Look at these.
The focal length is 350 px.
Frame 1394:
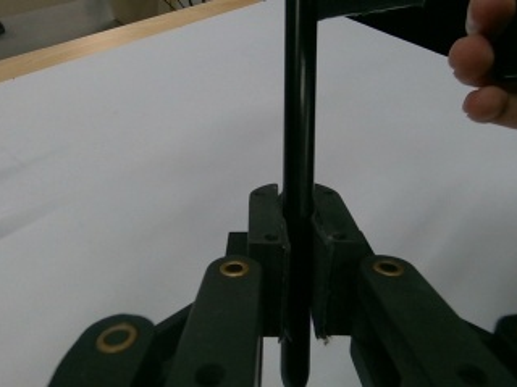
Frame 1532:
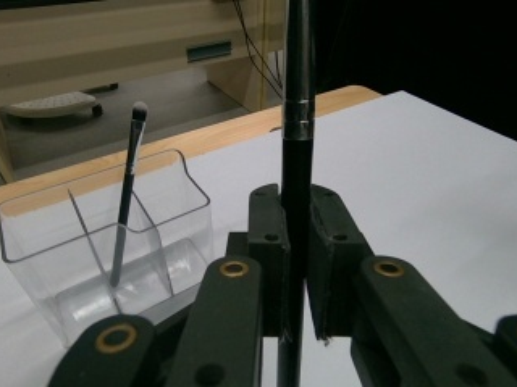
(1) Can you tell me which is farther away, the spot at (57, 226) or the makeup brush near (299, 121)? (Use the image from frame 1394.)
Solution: spot at (57, 226)
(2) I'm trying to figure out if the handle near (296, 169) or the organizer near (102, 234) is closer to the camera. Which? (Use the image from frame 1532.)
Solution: handle
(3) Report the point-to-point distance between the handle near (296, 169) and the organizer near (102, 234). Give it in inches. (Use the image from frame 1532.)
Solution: 6.4
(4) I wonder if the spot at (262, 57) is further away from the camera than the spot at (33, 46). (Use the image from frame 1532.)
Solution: yes
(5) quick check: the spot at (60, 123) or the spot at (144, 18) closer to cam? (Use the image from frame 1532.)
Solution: spot at (144, 18)
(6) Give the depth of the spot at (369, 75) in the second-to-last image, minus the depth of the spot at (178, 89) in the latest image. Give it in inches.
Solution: -67.3
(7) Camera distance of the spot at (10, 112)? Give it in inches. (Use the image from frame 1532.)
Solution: 63.4
